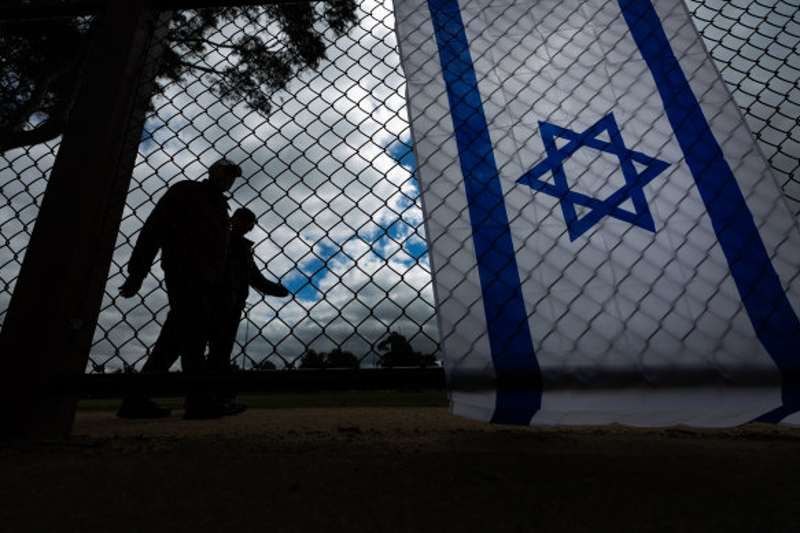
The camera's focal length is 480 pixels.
Question: Does the width of the person's shoe at (x=142, y=410) exceed 0.3 meters?
Answer: Nope.

Question: Give me a length estimate for the silhouetted adult at (x=185, y=278).
Answer: 1.59 meters.

Question: What's the biggest dimension of the person's shoe at (x=142, y=410)?
Answer: 0.34 meters.

Question: The silhouetted adult at (x=185, y=278): how wide?
Answer: 0.60 meters.

